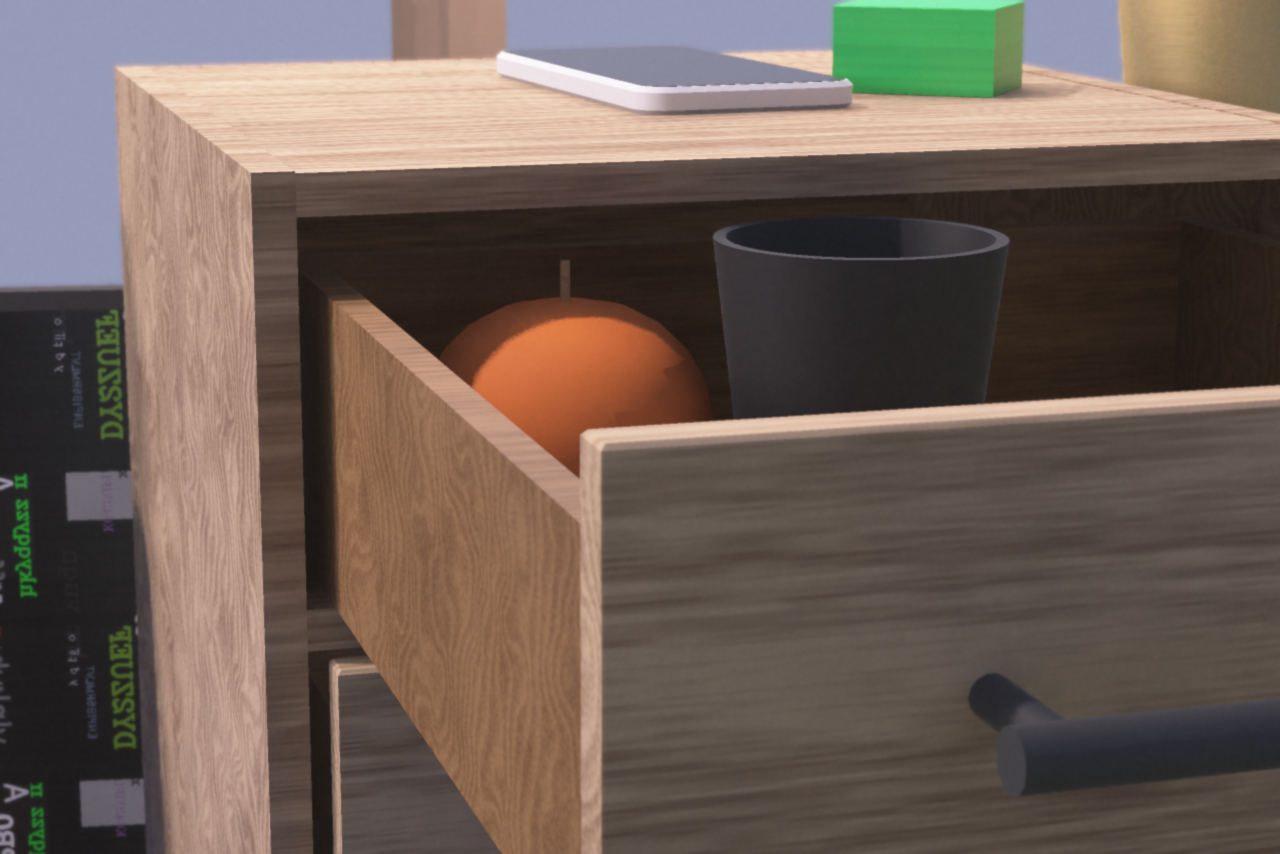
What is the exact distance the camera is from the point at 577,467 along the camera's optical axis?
639mm

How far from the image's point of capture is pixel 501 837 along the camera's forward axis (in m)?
0.50

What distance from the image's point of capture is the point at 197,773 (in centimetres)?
80.8

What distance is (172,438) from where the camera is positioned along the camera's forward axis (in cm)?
81.7

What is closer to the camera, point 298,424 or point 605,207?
point 298,424

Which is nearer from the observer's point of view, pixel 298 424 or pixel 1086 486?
pixel 1086 486

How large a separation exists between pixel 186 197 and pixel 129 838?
0.49 m

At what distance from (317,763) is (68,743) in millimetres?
479

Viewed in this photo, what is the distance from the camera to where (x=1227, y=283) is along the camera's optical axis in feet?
2.45

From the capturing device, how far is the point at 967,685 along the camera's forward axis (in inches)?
17.27

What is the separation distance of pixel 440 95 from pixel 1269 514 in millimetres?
424

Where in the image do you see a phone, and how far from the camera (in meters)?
(674, 80), 0.780 meters

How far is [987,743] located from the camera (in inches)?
17.40

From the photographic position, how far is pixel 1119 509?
0.44m

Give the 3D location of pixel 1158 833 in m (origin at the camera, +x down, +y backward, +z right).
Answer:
(0.069, -0.455, 0.087)

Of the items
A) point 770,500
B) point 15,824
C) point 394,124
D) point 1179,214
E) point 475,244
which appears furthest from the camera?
point 15,824

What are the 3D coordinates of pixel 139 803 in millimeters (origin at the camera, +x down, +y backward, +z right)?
(162, -1161, -215)

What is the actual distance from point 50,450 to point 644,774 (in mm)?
741
